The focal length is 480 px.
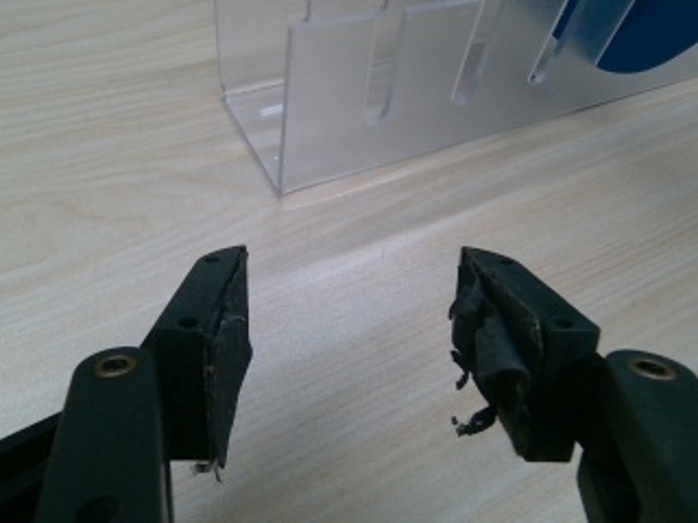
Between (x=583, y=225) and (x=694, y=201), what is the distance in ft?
0.196

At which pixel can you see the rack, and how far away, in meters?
(332, 107), 0.152 meters

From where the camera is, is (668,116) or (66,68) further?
(668,116)

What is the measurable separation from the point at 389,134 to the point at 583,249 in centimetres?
8.6

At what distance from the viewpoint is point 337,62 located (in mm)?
138

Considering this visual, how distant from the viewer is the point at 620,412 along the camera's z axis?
6.6 cm

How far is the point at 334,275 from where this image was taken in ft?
0.526

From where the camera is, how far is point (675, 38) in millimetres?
183

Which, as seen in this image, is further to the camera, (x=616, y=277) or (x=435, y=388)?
(x=616, y=277)

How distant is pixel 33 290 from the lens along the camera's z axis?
0.138 meters

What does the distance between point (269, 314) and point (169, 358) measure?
0.256ft

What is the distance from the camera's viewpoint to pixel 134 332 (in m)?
0.137

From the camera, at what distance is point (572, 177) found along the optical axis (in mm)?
210

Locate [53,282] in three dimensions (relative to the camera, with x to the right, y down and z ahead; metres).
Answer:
(-0.092, 0.006, 0.141)

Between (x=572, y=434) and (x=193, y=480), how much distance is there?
8.9 centimetres

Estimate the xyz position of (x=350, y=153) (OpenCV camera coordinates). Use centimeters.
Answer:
(0.0, -4.0, 17.6)

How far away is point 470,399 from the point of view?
14.3 centimetres

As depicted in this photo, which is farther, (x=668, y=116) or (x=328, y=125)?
(x=668, y=116)
